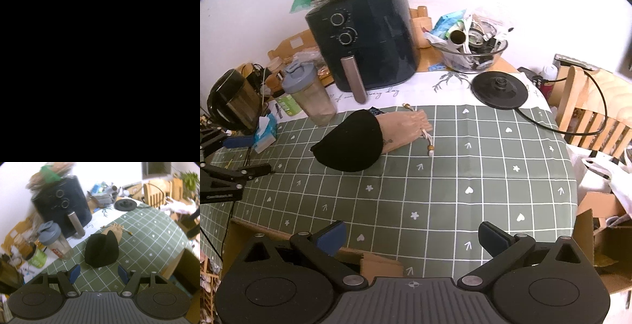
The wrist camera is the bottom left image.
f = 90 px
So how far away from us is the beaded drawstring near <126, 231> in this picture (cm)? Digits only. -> 43.3
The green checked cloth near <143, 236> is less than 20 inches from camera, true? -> Yes
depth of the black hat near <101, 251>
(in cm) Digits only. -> 27.8
